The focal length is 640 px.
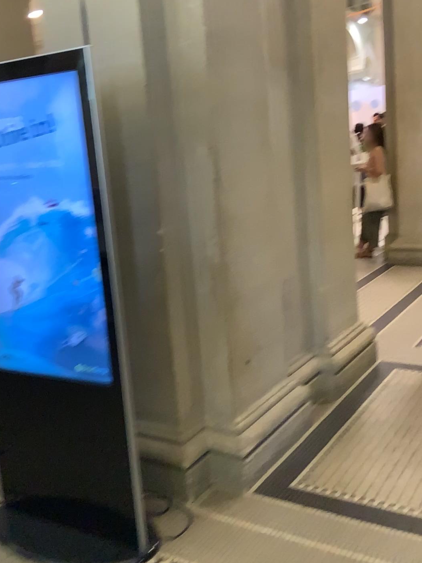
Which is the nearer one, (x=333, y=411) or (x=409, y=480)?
(x=409, y=480)

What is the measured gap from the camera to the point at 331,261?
3.87m

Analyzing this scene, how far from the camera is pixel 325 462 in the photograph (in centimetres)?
297

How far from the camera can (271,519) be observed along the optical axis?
2.56m

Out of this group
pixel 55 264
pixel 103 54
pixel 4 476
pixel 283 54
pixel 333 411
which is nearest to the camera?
pixel 55 264

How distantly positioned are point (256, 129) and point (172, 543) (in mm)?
1798

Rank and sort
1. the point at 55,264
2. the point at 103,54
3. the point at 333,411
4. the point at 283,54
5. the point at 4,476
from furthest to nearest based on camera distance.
the point at 333,411, the point at 283,54, the point at 4,476, the point at 103,54, the point at 55,264

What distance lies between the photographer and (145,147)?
257cm

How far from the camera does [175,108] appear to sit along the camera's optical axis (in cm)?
262

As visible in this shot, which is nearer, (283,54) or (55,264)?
(55,264)

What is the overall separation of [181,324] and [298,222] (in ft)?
3.69

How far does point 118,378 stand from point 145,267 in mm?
552

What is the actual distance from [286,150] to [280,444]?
1472 millimetres

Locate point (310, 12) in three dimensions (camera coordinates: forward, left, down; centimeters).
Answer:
(340, -53, -144)

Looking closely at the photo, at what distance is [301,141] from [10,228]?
175 centimetres

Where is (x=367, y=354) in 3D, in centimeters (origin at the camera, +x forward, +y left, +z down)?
(409, -99, 46)

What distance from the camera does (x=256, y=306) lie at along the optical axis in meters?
2.99

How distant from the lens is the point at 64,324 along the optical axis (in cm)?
238

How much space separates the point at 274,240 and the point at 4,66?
58.5 inches

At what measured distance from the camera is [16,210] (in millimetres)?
2363

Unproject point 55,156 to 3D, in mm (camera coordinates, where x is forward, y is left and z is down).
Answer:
(2213, 542, -435)

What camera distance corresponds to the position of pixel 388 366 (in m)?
4.09

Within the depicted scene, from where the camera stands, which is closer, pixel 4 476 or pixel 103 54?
pixel 103 54
